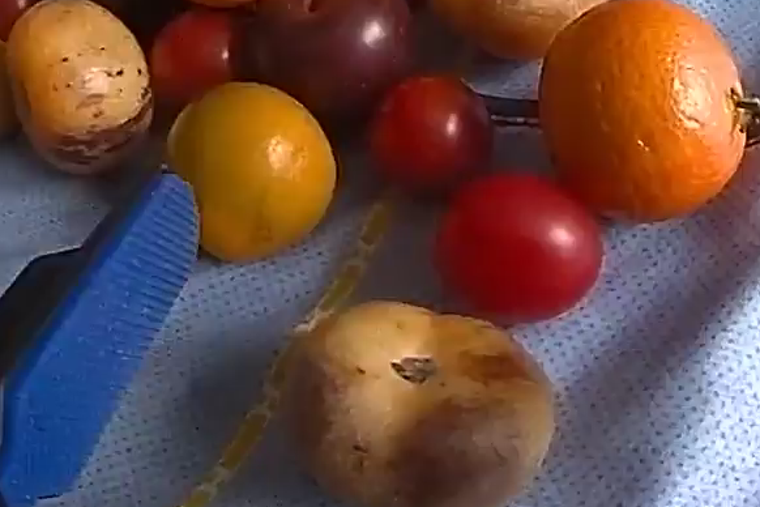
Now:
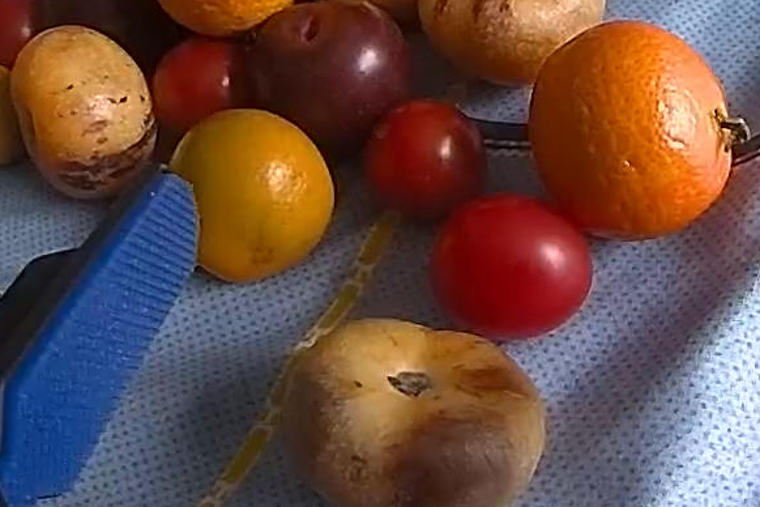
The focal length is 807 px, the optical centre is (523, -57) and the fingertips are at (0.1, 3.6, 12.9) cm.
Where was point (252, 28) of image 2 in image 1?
out of view
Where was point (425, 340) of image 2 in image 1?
[430, 324]
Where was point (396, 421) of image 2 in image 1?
[400, 409]
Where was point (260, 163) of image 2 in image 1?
[261, 139]
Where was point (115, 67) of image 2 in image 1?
[112, 38]
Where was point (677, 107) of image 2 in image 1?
[692, 85]
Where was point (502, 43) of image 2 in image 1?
[510, 16]
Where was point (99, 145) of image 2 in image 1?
[95, 119]
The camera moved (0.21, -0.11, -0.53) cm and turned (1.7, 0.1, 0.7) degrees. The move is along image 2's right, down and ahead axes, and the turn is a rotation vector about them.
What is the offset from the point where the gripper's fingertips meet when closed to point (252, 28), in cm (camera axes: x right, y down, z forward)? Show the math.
Same point in image 1: out of view, so can't triangulate
Depth: about 18.9 cm
Right of the camera: about -6.6 cm
Down from the camera: about 2.1 cm
From the fingertips = (right, down, depth) - fingertips = (-6.6, 2.1, 18.9) - (0.1, 3.6, 12.9) = (-6.7, -1.5, 6.0) cm
Between the fingers? no
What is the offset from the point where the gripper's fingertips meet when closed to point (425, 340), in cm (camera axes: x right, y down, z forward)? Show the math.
Same point in image 1: (430, 324)
Lens distortion: too large to triangulate
Depth: about 12.8 cm
Right of the camera: about -1.7 cm
Down from the camera: about 6.9 cm
From the fingertips = (right, down, depth) - fingertips = (-1.7, 6.9, 12.8) - (0.1, 3.6, 12.9) = (-1.8, 3.3, -0.1) cm
Between the fingers? no
